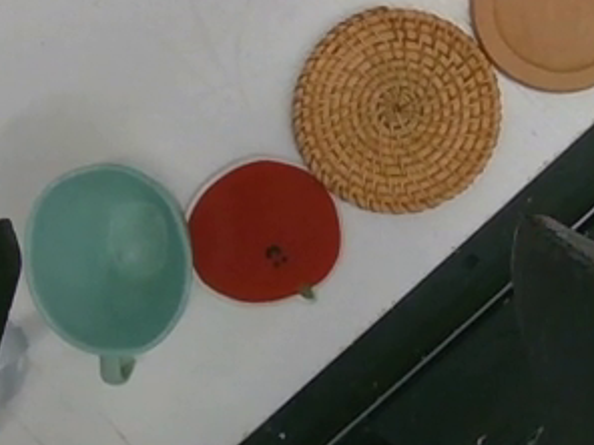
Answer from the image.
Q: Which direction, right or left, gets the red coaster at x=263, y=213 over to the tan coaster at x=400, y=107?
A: right
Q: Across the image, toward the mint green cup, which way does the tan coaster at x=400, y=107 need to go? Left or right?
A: left
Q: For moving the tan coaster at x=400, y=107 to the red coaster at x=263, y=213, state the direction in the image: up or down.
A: down
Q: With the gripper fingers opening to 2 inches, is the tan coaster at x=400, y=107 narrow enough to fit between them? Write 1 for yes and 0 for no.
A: 0
